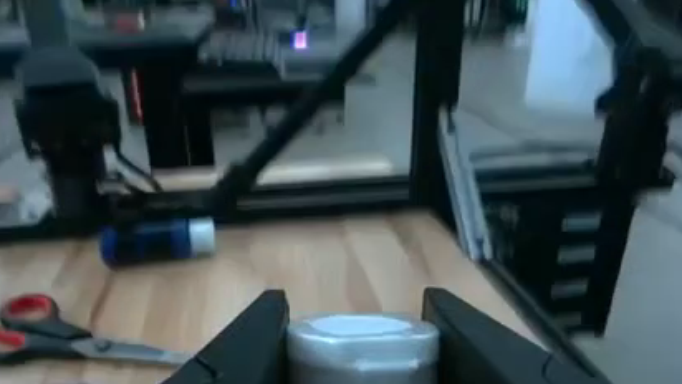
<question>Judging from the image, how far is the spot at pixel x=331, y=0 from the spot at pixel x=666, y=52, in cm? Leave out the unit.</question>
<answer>422.2</answer>
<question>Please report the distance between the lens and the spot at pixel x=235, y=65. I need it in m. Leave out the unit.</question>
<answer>0.966</answer>
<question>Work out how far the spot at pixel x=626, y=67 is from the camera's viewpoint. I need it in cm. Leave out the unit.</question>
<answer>57.3</answer>
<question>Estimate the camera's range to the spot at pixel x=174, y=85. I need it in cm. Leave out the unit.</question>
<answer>93.9</answer>
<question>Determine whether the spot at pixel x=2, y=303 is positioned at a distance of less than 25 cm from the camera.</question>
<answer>no</answer>
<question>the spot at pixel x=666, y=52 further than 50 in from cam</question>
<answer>no</answer>
